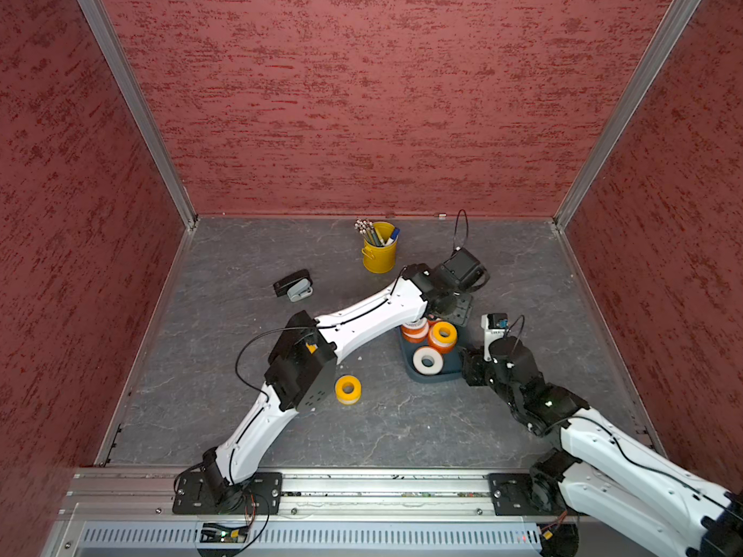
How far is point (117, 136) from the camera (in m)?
0.906
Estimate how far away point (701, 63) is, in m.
0.769
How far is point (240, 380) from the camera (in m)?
0.540
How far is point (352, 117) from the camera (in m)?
0.995
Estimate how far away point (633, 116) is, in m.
0.959
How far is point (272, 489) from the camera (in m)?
0.755
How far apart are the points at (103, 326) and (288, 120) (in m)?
0.652
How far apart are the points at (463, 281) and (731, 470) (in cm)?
59.5
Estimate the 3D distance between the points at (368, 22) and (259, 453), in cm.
85.4
